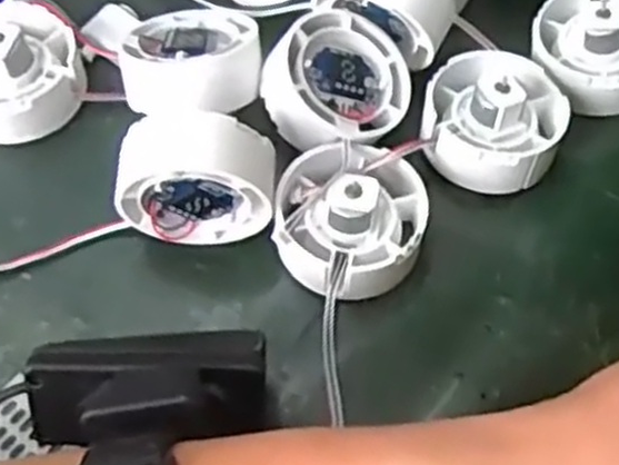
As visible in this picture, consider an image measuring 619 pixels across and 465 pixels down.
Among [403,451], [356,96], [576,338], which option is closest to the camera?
[403,451]

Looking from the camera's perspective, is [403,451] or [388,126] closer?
[403,451]

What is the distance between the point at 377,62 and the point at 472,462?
0.18m

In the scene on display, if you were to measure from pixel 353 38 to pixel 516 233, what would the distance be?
98 mm

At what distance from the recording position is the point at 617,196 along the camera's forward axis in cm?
33.7

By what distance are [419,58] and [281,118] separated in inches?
2.56

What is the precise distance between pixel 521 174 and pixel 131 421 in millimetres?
169

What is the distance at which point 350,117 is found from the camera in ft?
1.09

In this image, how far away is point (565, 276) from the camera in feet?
1.05

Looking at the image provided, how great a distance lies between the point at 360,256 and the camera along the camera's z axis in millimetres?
317

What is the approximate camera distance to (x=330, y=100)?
33.4cm

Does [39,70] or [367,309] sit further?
[39,70]

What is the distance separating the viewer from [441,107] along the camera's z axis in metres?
0.35

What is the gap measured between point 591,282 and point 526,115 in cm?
6.9

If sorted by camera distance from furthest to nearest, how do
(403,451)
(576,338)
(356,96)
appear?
(356,96) → (576,338) → (403,451)

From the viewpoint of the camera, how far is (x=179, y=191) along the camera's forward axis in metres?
0.31

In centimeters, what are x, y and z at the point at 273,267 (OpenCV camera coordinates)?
(-1.3, 1.3, 33.7)

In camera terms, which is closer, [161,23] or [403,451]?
[403,451]

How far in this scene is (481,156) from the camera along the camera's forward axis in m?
0.33

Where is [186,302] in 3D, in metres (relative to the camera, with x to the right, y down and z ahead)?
(-0.045, 0.025, 0.330)

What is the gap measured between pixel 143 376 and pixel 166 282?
6.9 cm

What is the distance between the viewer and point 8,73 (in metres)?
0.35

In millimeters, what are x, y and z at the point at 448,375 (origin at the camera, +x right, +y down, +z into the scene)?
(47, 48, 304)
